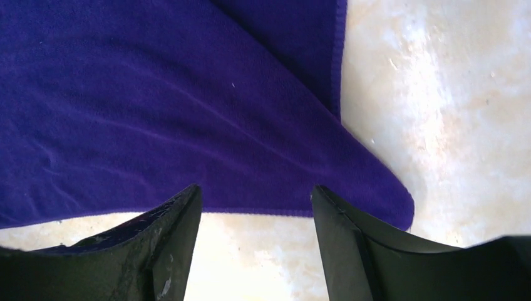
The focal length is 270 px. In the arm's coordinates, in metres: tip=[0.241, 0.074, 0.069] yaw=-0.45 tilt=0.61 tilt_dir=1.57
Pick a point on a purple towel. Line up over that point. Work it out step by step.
Purple towel: pixel (166, 94)
Where the gripper would land: (282, 156)
Offset right in the image ≈ -0.092 m
Offset up in the image ≈ 0.042 m
Image right, in the arm's axes = (cos(yaw), sin(yaw)) = (cos(-0.45), sin(-0.45)) = (0.900, -0.435)
Image up, in the arm's axes = (-sin(yaw), cos(yaw)) = (0.435, 0.900)
Move = offset right × image right + offset up × image up = -0.092 × (0.900, -0.435) + 0.042 × (0.435, 0.900) = (-0.065, 0.078) m
New position = tip + move = (0.241, 0.074) + (-0.065, 0.078) = (0.176, 0.152) m
Distance to move = √((-0.065)² + 0.078²) = 0.102 m
Lined up before moving (within 0.02 m)? 0.102 ≥ 0.02, so no
